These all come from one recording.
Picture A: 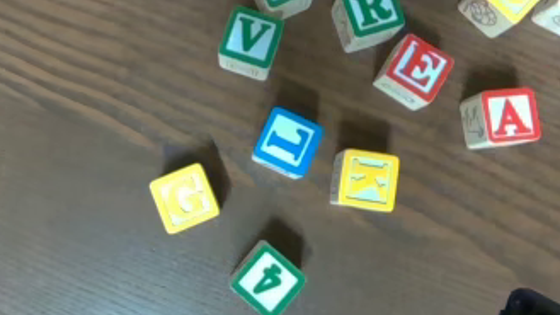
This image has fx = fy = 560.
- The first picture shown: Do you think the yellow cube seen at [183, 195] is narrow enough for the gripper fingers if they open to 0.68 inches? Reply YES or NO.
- NO.
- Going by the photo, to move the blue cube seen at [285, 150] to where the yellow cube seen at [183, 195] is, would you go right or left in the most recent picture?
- Left.
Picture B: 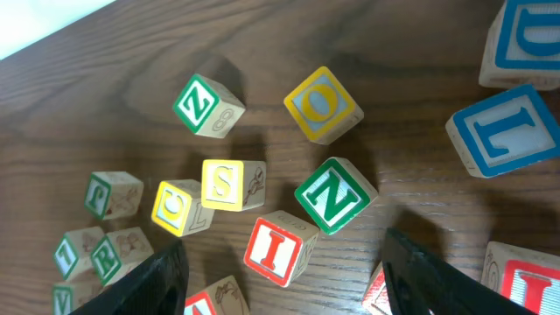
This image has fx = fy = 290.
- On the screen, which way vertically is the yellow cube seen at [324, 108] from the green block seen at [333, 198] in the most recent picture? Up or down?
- Up.
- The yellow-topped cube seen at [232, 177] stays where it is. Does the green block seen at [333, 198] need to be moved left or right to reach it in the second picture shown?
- Left.
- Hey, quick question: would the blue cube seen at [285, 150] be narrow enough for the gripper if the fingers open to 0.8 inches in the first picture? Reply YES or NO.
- NO.
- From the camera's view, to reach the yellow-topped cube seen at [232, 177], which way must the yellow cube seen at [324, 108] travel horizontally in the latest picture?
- Left.
